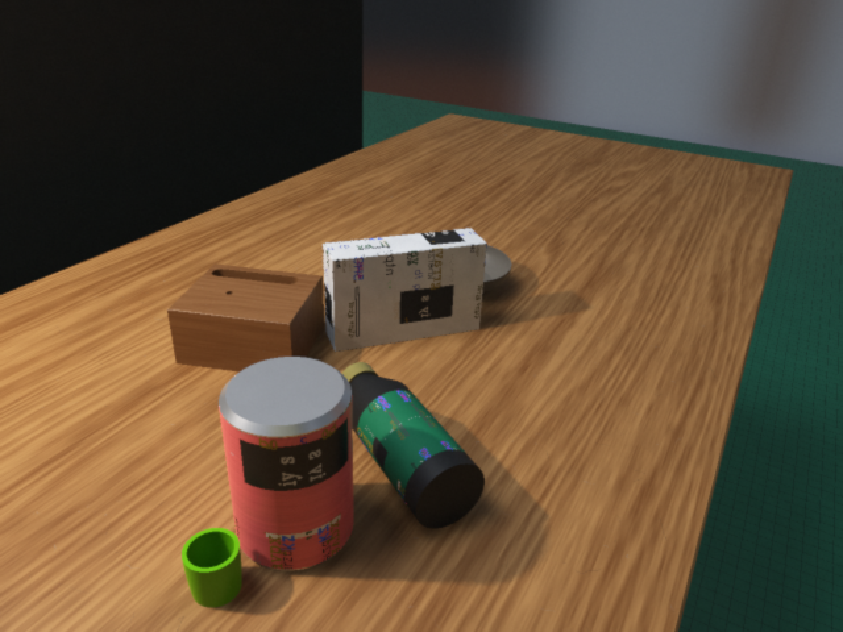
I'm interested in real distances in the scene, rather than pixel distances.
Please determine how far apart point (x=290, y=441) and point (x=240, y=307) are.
25 cm

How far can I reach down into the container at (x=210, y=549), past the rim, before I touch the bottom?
3 cm

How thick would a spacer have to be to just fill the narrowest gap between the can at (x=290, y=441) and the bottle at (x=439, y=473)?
3 cm

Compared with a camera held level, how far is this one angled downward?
29°

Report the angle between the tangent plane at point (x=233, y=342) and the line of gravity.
0°

